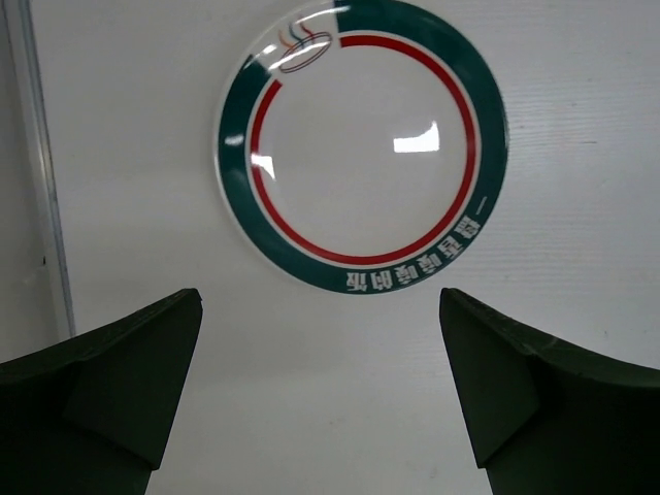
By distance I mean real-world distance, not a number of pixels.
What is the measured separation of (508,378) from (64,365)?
9.5cm

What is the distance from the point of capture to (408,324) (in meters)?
0.312

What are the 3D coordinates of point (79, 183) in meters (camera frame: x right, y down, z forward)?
(-0.188, -0.052, 0.297)

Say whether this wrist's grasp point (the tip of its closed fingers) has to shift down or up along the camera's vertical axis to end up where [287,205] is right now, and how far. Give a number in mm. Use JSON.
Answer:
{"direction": "up", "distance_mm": 51}

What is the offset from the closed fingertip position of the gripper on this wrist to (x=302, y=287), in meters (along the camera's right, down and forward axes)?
(-0.017, 0.010, 0.158)

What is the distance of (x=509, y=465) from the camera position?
0.093 meters

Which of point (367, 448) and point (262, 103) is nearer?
point (262, 103)

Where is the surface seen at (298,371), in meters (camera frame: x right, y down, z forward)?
(-0.027, 0.093, 0.318)

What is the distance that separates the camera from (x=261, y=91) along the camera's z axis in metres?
0.277

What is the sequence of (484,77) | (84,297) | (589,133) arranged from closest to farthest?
1. (484,77)
2. (589,133)
3. (84,297)

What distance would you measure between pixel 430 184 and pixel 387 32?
106mm

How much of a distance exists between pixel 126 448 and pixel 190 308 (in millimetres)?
51

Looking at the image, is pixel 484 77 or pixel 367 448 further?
pixel 367 448

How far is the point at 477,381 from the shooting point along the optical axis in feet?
0.367

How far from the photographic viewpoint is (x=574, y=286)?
0.306 meters

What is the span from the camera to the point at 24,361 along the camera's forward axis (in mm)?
82

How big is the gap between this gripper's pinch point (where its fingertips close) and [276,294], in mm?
164

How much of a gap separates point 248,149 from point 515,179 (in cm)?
19.4

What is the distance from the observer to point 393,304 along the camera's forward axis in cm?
30.9

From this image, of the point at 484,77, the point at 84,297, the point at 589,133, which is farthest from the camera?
the point at 84,297

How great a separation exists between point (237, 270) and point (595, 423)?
0.884ft

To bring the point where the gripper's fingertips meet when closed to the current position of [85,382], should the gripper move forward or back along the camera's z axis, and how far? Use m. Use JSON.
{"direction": "back", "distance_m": 0.067}

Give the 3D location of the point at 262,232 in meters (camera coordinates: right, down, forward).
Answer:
(-0.050, -0.015, 0.287)

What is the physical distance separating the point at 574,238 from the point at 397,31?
0.649 feet

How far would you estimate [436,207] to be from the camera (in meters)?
0.293

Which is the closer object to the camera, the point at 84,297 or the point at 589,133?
the point at 589,133

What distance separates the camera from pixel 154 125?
29.0 centimetres
